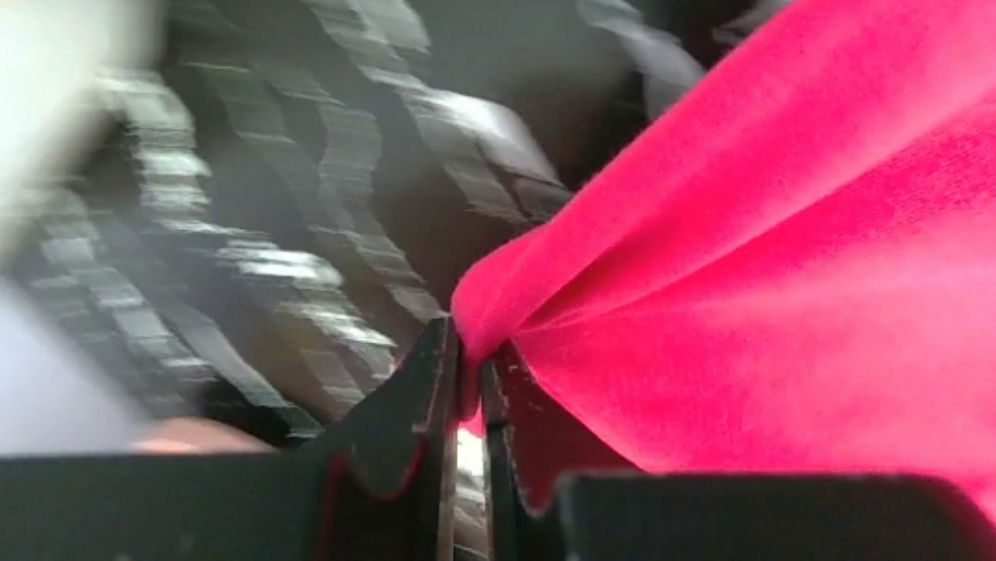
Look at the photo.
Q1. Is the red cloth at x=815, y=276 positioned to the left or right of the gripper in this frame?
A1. Right.

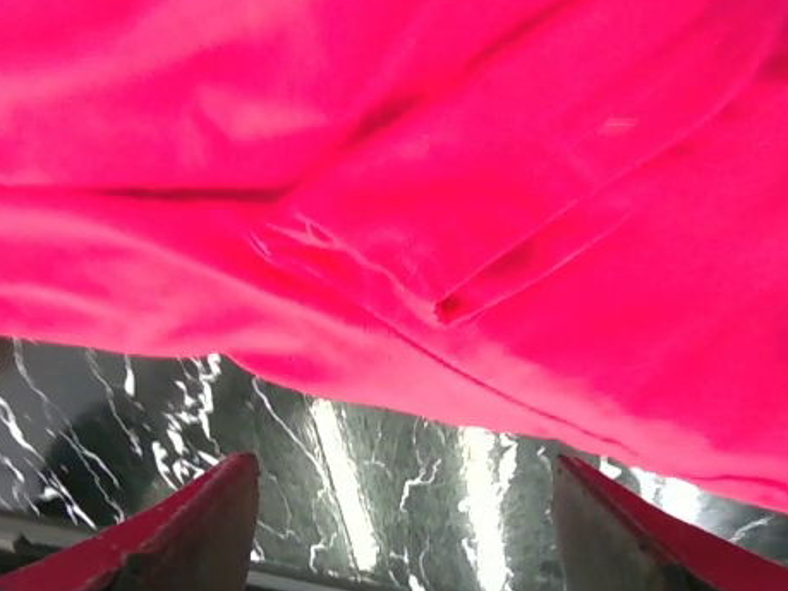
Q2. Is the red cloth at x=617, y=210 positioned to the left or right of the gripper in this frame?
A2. Right.

